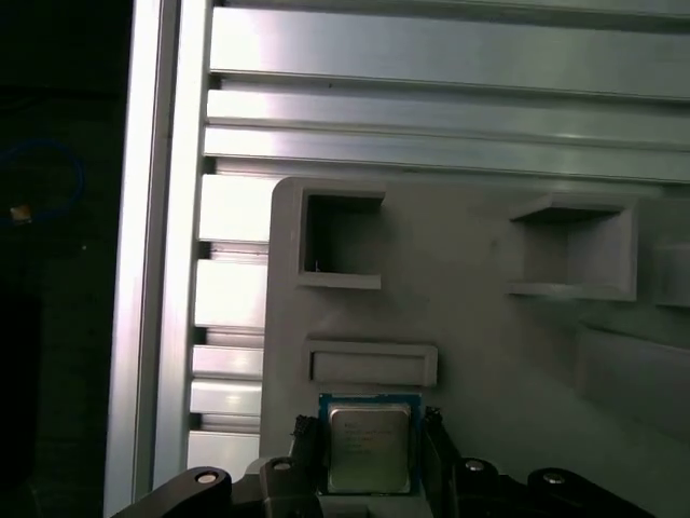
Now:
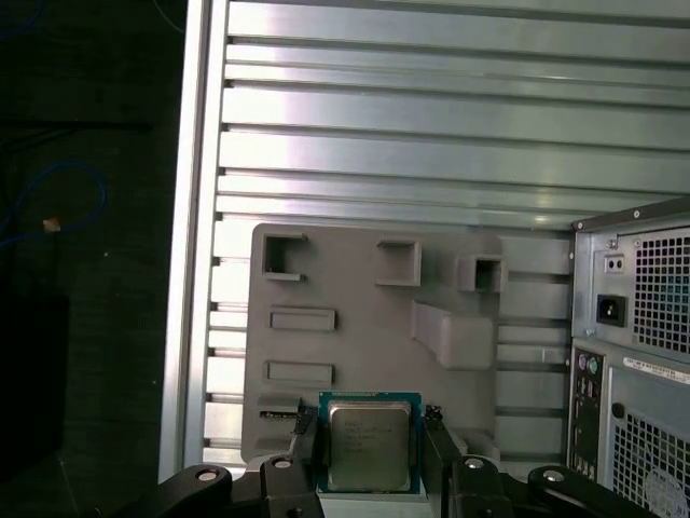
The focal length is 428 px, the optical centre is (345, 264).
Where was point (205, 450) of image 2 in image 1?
out of view
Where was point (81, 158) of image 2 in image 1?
[55, 134]
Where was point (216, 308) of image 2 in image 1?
[203, 337]
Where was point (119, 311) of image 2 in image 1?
[99, 314]
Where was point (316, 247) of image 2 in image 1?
[394, 223]
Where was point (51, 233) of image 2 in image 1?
[20, 223]
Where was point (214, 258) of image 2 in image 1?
[200, 243]
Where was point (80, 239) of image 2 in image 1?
[54, 229]
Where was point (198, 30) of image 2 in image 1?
out of view
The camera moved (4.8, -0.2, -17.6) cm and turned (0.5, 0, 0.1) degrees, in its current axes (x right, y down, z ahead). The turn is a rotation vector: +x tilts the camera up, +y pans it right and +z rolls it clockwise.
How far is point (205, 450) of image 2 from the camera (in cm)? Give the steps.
In image 1: out of view, so can't triangulate
Depth by eye ≈ 37.2 cm
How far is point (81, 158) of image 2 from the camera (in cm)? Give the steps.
In image 1: (55, 134)
Lens distortion: small
Corrected for the turn = (55, 134) rotated by (-0.5, 0, -0.1) degrees = (56, 139)
Shift in x = 56 − 81 = -25 px
Pixels from centre = 56 − 345 = -289 px
Depth = (focal length × move right − pixels from centre × move ahead) / shift = (428 × 4.8 − (-289) × (-17.6)) / (-25) = (2054.4 − 5086.4) / (-25) = -3032 / (-25) = 121.3 cm
